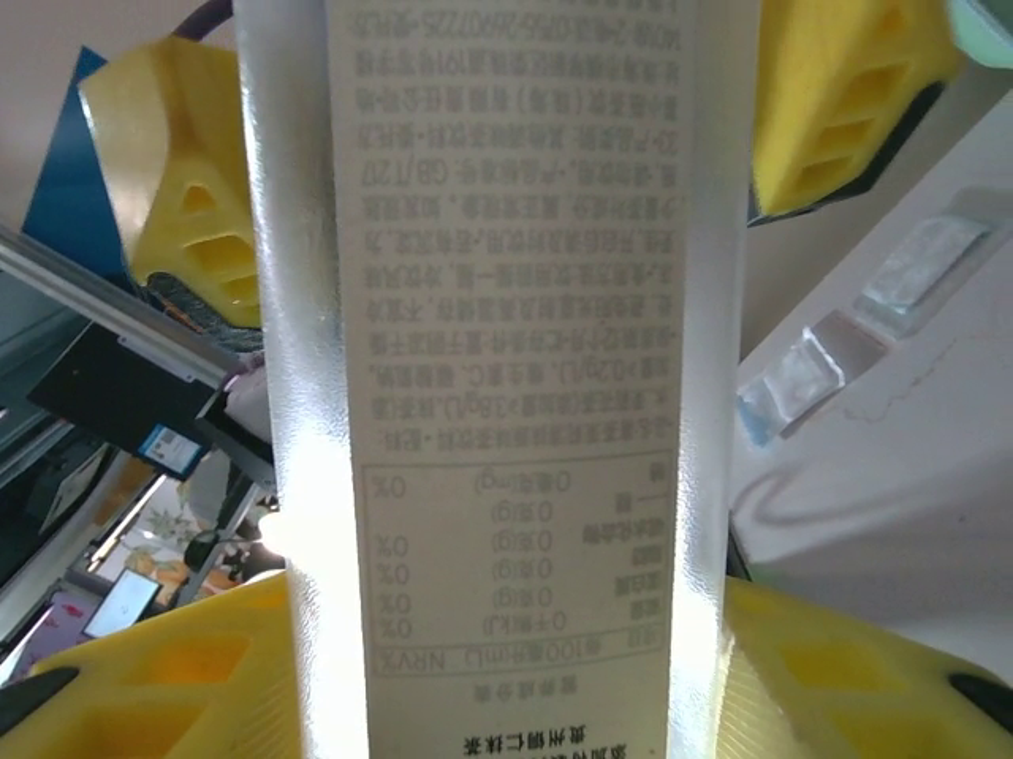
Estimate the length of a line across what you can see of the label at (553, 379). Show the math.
Actual size ≈ 3.5 cm
Edge pixels: (349, 379), (678, 379)
Size in pixels = 678 − 349 = 329 px
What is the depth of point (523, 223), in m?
0.061
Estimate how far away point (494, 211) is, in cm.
6.1
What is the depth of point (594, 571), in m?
0.066
